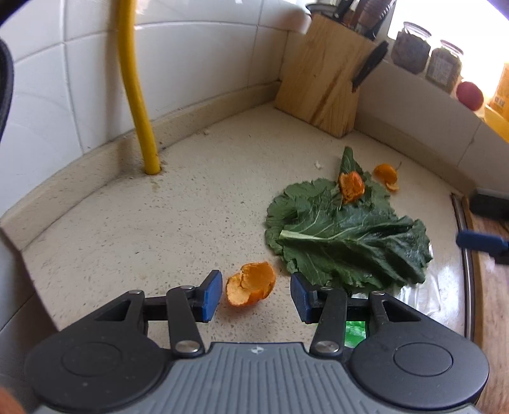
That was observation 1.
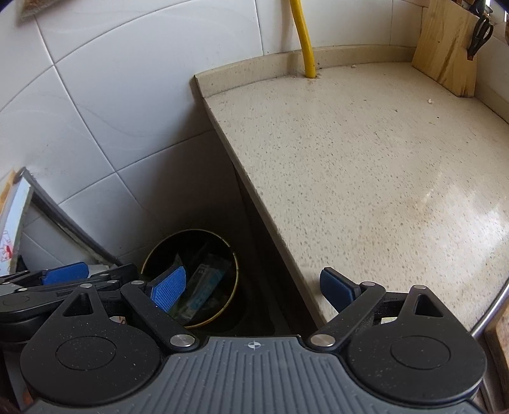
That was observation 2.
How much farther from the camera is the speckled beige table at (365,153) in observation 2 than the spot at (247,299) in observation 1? 0.068 m
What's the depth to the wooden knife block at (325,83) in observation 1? about 0.342 m
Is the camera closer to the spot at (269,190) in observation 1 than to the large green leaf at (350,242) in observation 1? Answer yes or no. no
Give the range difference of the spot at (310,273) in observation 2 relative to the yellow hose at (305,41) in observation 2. about -0.147 m
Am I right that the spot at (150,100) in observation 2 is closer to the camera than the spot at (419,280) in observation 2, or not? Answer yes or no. no
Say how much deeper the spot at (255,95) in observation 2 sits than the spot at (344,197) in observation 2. about 0.132 m
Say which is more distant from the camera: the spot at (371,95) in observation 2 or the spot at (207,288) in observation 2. the spot at (207,288) in observation 2
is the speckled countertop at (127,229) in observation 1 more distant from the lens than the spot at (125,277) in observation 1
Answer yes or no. yes
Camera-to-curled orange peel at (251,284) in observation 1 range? about 0.166 m
